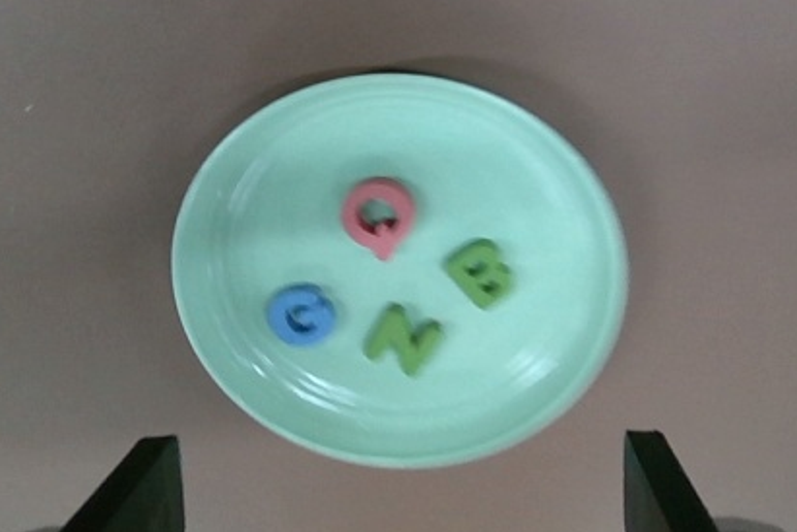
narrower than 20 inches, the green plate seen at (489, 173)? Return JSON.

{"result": true}

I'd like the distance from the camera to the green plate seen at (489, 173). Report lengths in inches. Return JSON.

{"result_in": 13}

